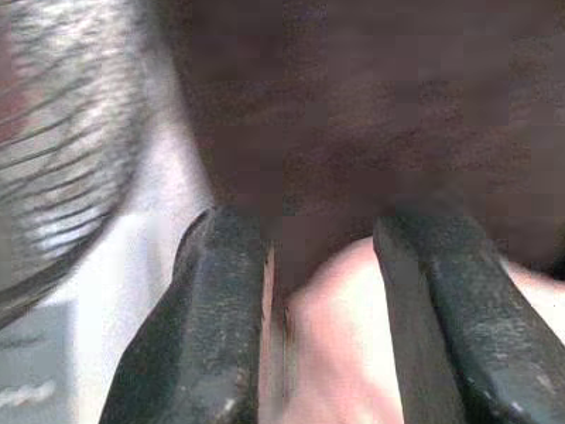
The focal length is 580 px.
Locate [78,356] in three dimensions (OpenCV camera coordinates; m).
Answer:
(-0.178, 0.126, 0.506)

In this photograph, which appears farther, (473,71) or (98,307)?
(98,307)

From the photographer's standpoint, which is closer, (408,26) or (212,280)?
(212,280)

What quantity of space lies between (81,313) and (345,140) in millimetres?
365

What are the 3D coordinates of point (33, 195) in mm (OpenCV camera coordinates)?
(-106, -7, 244)

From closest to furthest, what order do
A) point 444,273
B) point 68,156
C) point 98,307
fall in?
point 444,273 → point 68,156 → point 98,307

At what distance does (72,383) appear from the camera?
0.495m

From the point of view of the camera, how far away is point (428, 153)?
24.7cm

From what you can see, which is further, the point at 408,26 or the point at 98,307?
the point at 98,307

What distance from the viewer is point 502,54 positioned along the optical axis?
0.194m

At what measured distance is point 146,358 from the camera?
0.061 meters

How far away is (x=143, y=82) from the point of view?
242 mm

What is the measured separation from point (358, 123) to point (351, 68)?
3.2 cm

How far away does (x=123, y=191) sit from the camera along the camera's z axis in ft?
0.870

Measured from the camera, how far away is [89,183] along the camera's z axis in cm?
25.2

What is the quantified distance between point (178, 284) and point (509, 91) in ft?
0.590

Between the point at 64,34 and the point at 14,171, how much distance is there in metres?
0.061

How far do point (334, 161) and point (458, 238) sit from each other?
0.187 meters

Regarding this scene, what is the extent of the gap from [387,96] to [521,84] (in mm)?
49

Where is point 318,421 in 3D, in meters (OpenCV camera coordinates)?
(0.018, 0.104, 0.288)

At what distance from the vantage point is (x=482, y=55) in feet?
0.640

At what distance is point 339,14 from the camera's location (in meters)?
0.187

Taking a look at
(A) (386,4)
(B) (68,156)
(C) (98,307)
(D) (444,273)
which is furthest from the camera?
(C) (98,307)
